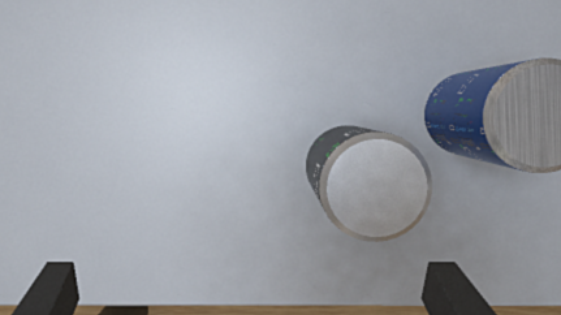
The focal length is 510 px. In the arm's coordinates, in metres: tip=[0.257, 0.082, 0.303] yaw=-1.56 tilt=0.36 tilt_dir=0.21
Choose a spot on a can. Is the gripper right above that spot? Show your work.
Can: pixel (369, 181)
Where the gripper would land: (262, 162)
Error right in the picture: about 0.064 m
Error up in the picture: about 0.002 m
Picture right, in the arm's axes = (cos(yaw), sin(yaw)) = (cos(-1.56), sin(-1.56)) = (0.011, -1.000)
Picture up, in the arm's axes = (-sin(yaw), cos(yaw)) = (1.000, 0.011)
Move = error right * picture right + error up * picture up = 0.064 * (0.011, -1.000) + 0.002 * (1.000, 0.011) = (0.003, -0.064) m
Goal = tip + move = (0.257, 0.082) + (0.003, -0.064) = (0.260, 0.018) m
Distance to move = sqrt(0.003^2 + (-0.064)^2) = 0.064 m
Lined up (within 0.02 m)? 0.064 >= 0.02, so no
